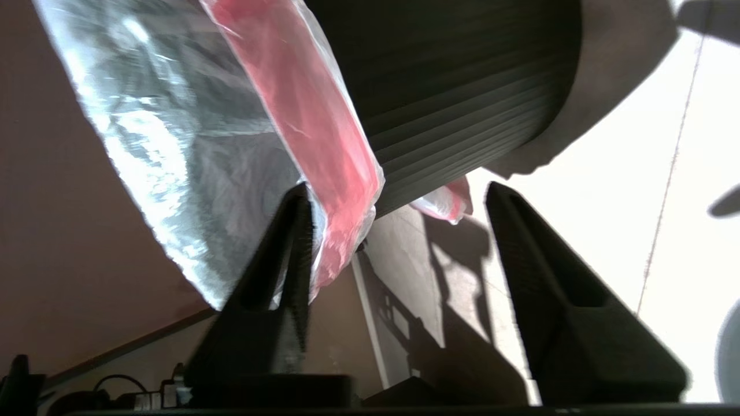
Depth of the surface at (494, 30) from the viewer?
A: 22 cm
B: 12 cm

A

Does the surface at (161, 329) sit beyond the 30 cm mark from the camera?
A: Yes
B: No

A

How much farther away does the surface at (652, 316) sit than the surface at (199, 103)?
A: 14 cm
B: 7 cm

A

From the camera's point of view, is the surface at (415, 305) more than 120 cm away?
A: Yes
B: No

B

